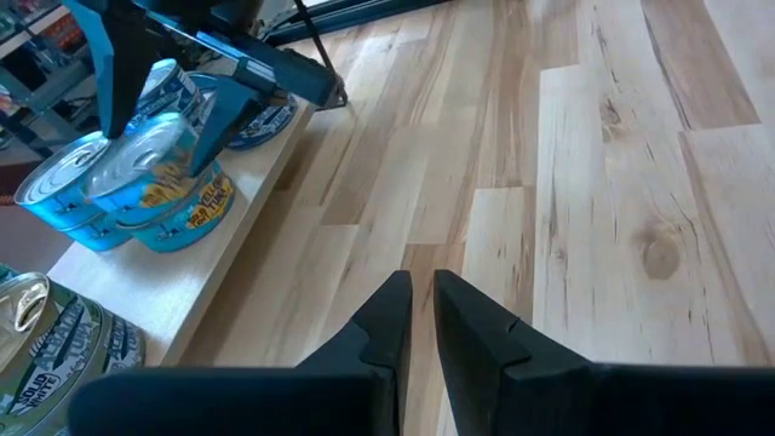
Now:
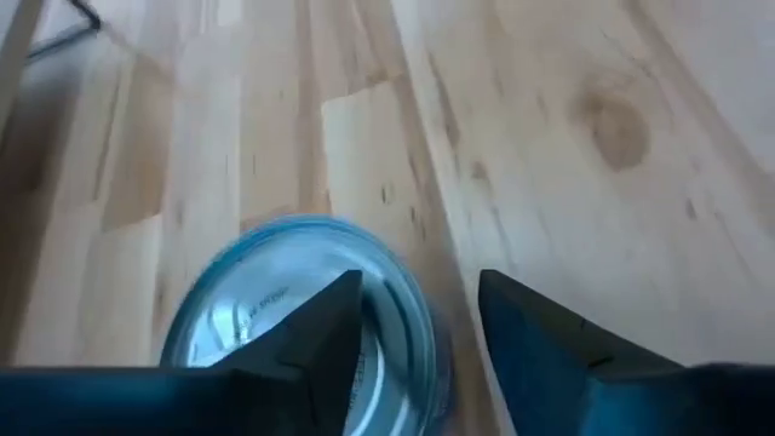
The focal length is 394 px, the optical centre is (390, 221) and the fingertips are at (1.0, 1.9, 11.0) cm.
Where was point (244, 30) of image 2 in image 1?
[437, 131]
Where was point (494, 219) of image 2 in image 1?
[563, 285]
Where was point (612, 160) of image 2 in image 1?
[649, 273]
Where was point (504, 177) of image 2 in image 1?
[576, 263]
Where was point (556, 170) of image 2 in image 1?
[611, 268]
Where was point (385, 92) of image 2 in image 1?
[518, 193]
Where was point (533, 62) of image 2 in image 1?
[618, 202]
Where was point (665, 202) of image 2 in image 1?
[675, 306]
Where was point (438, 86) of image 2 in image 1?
[552, 199]
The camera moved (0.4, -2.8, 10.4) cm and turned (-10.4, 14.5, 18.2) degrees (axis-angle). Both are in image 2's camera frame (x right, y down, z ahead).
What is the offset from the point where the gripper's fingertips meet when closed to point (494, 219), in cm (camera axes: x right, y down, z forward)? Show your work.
Same point in image 1: (563, 285)
Lens distortion: small
With the camera's turn undone = (563, 285) rotated by (10.4, -14.5, -18.2) degrees = (454, 174)
Parallax in y = 174 - 219 = -45 px
Pixels from centre = 174 - 221 = -47 px
Depth = (focal length * move down - pixels from centre * move ahead) / parallax = (394 * (-2.8) - (-47) * 10.4) / (-45) = (-1103.2 - (-488.8)) / (-45) = -614.4 / (-45) = 13.7 cm
Right of the camera = (x - centre x) * depth / focal length = (494 - 390) * 13.7 / 394 = 3.6 cm
Down from the camera = (y - centre y) * depth / focal length = (219 - 221) * 13.7 / 394 = -0.1 cm
Offset = (right, down, depth) - fingertips = (3.6, -0.1, 13.7) - (1.0, 1.9, 11.0) = (2.6, -2.0, 2.7) cm
Would closing now pinch that exact spot? no
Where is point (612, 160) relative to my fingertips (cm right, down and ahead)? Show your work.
Same point in image 1: (649, 273)
Lens distortion: small
With the camera's turn undone = (649, 273) rotated by (10.4, -14.5, -18.2) degrees = (519, 140)
Parallax in x = 519 - 612 = -93 px
Pixels from centre = 519 - 390 = 129 px
Depth = (focal length * move right - pixels from centre * move ahead) / parallax = (394 * 0.4 - 129 * 10.4) / (-93) = (157.6 - 1341.6) / (-93) = -1184 / (-93) = 12.7 cm
Right of the camera = (x - centre x) * depth / focal length = (612 - 390) * 12.7 / 394 = 7.2 cm
Down from the camera = (y - centre y) * depth / focal length = (160 - 221) * 12.7 / 394 = -2.0 cm
Offset = (right, down, depth) - fingertips = (7.2, -2.0, 12.7) - (1.0, 1.9, 11.0) = (6.2, -3.9, 1.7) cm
Would closing now pinch that exact spot? no
